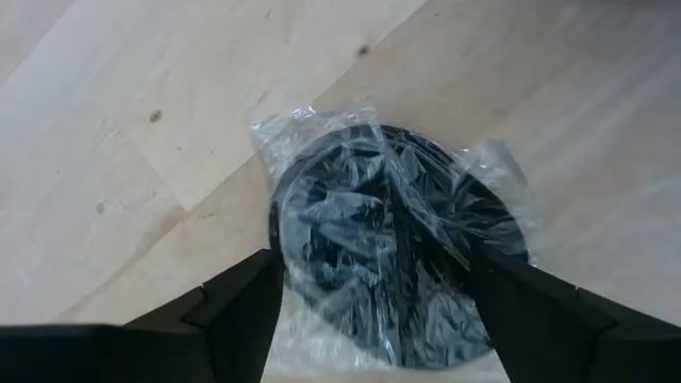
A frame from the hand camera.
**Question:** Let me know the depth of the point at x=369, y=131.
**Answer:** 0.110 meters

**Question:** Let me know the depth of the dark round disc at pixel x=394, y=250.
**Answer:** 0.110 meters

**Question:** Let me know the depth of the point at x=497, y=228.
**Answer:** 0.107 meters

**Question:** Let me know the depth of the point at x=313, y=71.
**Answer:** 0.122 meters

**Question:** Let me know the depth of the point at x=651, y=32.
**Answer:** 0.107 meters

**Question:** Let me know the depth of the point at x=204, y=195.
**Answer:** 0.134 meters

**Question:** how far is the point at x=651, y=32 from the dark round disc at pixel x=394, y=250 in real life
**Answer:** 0.106 meters

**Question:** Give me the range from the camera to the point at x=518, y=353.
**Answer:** 0.080 meters

